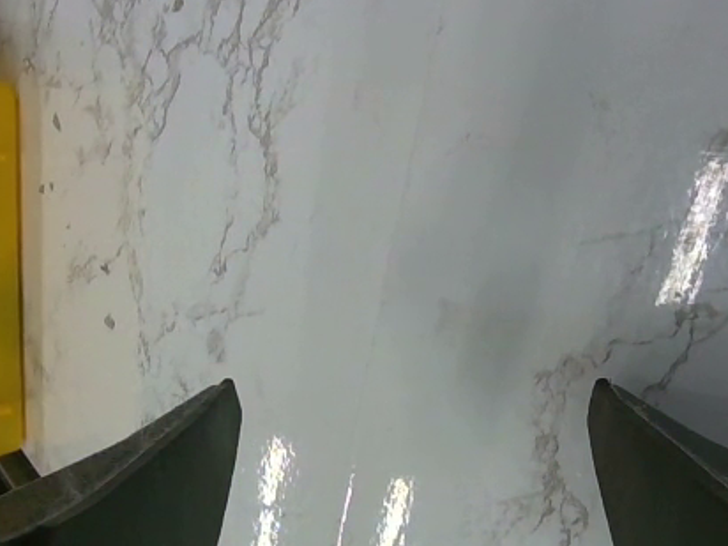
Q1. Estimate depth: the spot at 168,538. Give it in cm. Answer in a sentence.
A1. The spot at 168,538 has a depth from the camera of 10.9 centimetres.

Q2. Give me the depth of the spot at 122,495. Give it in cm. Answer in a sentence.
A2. The scene depth at the spot at 122,495 is 9.4 centimetres.

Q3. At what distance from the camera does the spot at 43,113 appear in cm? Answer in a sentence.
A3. The spot at 43,113 lies at roughly 36.7 centimetres from the camera.

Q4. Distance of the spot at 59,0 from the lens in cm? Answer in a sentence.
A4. The distance from the camera to the spot at 59,0 comes out to 34.1 centimetres.

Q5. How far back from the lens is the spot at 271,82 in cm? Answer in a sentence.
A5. From the lens, the spot at 271,82 is about 22.5 centimetres away.

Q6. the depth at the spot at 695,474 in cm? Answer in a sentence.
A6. The range from the camera to the spot at 695,474 is 9.0 centimetres.

